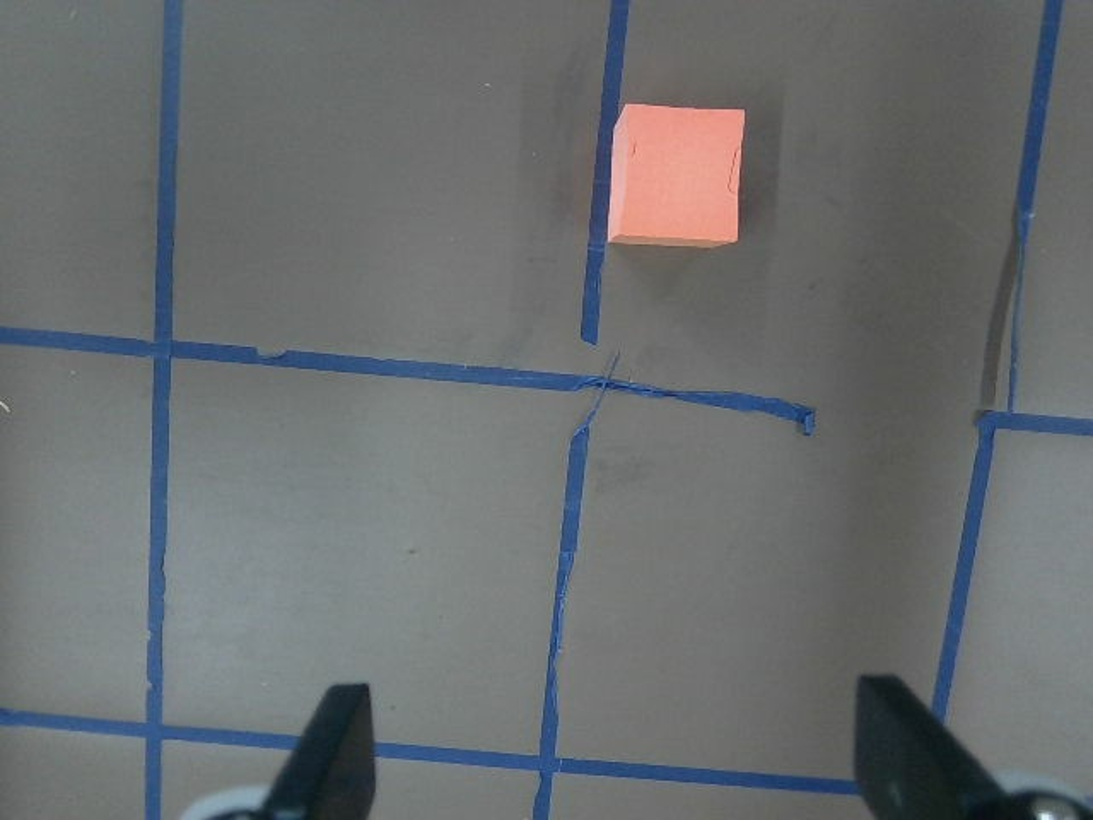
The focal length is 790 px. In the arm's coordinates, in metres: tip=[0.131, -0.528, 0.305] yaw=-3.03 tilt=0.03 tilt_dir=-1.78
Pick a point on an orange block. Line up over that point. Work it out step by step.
Orange block: at (673, 154)
Going straight down, the gripper lands at: (570, 470)
Gap right in the picture ≈ 0.052 m
Gap up in the picture ≈ 0.164 m
Picture right, in the arm's axes = (cos(yaw), sin(yaw)) = (cos(-3.03), sin(-3.03)) = (-0.994, -0.111)
Picture up, in the arm's axes = (-sin(yaw), cos(yaw)) = (0.111, -0.994)
Move = gap right * picture right + gap up * picture up = 0.052 * (-0.994, -0.111) + 0.164 * (0.111, -0.994) = (-0.033, -0.169) m
Goal = tip + move = (0.131, -0.528) + (-0.033, -0.169) = (0.098, -0.697) m
Length of the move = sqrt((-0.033)^2 + (-0.169)^2) = 0.172 m
Already lined up (within 0.02 m)? 0.172 >= 0.02, so no
